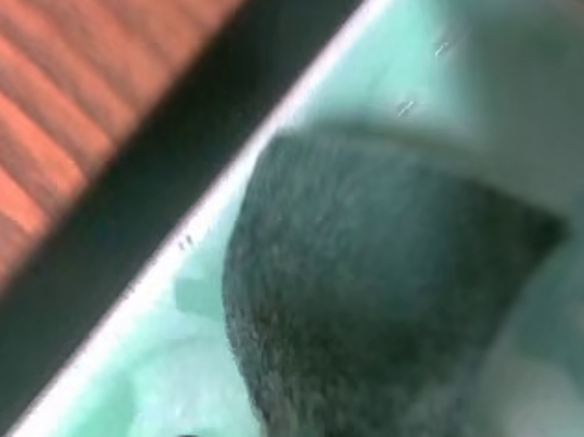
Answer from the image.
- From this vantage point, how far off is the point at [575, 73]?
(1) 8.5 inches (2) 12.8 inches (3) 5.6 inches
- 3
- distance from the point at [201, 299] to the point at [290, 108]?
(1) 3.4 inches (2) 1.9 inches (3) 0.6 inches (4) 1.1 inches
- 2
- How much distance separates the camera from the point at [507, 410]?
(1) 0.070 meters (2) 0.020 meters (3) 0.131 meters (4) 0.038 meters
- 3
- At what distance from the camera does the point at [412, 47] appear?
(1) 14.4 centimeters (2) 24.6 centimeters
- 1
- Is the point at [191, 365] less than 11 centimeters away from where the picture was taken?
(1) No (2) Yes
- 1
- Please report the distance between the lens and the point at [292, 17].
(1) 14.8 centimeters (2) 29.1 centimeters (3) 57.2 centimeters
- 1
